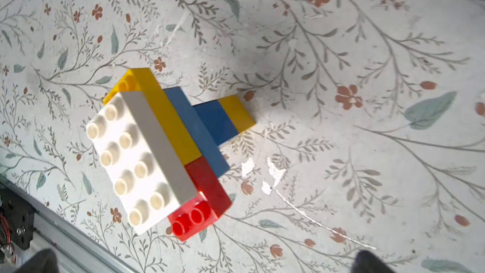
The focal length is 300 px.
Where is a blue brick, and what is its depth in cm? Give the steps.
Location: (188, 115)
Edge pixels: (172, 87), (223, 173)
Apparent size = sqrt((223 - 172)**2 + (173 - 87)**2) = 100 px
True size ~ 6.1 cm
Depth = focal length * true size / apparent size = 300 * 6.1 / 100 = 18.3 cm
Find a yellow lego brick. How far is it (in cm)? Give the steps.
Location: (241, 119)
Edge pixels: (227, 96), (247, 128)
Apparent size = sqrt((247 - 227)**2 + (128 - 96)**2) = 38 px
True size ~ 3.1 cm
Depth = focal length * true size / apparent size = 300 * 3.1 / 38 = 24.5 cm
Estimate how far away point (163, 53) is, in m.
0.31
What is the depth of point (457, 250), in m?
0.20
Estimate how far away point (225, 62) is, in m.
0.28
